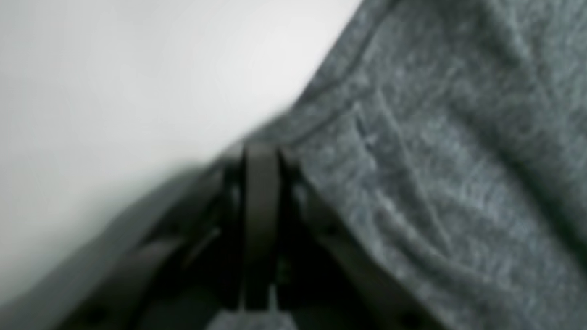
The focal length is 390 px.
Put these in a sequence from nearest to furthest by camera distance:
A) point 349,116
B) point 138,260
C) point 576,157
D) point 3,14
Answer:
point 138,260 → point 3,14 → point 349,116 → point 576,157

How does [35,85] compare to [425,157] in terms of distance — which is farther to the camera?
[425,157]

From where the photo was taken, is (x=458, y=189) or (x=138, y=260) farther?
(x=458, y=189)

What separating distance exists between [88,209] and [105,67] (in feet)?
0.140

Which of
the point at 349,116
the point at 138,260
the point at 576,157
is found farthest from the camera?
the point at 576,157

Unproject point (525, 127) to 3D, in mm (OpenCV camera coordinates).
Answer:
(94, -15, 173)

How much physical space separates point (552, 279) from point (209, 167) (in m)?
0.166

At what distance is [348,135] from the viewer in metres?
0.141

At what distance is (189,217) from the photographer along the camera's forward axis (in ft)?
0.270

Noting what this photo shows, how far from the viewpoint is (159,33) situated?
12.2 centimetres

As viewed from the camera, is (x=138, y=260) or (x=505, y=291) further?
(x=505, y=291)

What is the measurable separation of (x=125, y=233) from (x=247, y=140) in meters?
0.050

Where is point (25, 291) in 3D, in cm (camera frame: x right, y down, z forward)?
(-7.6, 3.6, 10.2)

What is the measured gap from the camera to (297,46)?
0.142 metres

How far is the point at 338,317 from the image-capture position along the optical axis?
0.240 ft

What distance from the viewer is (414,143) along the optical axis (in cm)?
15.4

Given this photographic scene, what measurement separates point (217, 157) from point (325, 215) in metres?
0.053

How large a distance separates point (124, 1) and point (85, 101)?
3.3cm

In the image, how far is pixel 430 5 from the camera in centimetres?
16.4

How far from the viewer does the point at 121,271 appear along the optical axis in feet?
0.218

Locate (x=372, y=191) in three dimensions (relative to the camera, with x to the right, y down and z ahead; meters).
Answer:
(0.027, 0.010, 0.144)

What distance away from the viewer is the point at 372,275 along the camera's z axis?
71mm

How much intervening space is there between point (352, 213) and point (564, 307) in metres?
0.130
